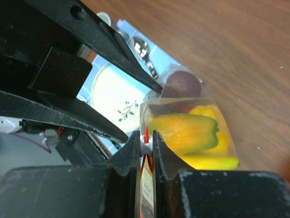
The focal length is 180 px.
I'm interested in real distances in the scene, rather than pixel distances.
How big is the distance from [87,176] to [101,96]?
505mm

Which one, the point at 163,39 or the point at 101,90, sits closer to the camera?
the point at 163,39

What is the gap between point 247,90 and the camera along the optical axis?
14.64 inches

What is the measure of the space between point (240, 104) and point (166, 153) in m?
0.342

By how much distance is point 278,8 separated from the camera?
353 millimetres

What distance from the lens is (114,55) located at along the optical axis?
0.419 ft

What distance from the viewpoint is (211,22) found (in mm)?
407

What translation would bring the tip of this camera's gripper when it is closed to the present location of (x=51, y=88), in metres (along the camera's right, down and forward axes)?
(-0.086, -0.039, 0.010)

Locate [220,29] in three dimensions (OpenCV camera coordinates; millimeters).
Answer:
(163, -184, 398)

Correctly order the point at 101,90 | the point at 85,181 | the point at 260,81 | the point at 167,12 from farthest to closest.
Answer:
the point at 101,90
the point at 167,12
the point at 260,81
the point at 85,181

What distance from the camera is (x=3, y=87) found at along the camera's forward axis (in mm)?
122

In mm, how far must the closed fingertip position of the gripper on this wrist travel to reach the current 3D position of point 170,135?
88

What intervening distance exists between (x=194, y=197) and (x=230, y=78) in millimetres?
405

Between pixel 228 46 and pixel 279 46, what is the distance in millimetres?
94

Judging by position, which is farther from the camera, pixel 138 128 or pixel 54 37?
pixel 138 128

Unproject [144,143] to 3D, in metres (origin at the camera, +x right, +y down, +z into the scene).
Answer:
(-0.003, 0.022, 0.122)

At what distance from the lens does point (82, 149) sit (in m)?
0.551

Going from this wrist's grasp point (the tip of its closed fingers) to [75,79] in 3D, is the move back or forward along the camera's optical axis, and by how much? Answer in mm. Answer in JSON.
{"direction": "forward", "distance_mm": 25}

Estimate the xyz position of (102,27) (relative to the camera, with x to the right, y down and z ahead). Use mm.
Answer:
(-38, -70, 147)

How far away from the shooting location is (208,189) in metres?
0.031

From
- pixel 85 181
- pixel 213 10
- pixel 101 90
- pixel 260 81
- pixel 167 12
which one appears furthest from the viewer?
pixel 101 90

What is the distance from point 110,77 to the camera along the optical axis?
1.670 ft

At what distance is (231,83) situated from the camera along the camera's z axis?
15.19 inches

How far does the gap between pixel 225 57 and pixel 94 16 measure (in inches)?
13.15

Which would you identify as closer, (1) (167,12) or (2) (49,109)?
(2) (49,109)

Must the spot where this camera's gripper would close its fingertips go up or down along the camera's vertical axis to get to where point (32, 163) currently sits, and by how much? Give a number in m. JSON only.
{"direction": "down", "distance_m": 0.166}

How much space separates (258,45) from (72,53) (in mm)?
373
